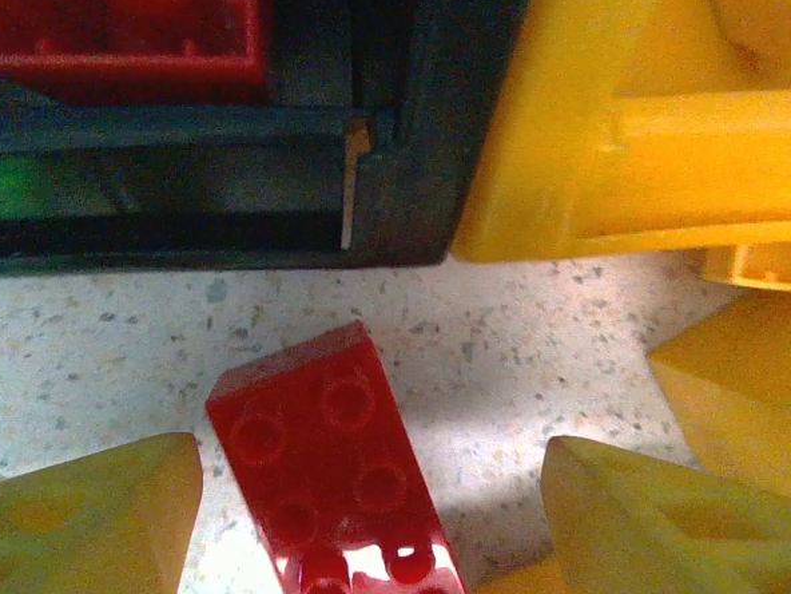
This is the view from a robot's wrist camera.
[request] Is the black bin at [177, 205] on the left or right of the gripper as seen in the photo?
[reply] Left
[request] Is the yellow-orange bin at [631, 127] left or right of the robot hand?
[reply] Right
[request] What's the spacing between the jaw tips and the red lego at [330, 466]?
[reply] 0.009 m
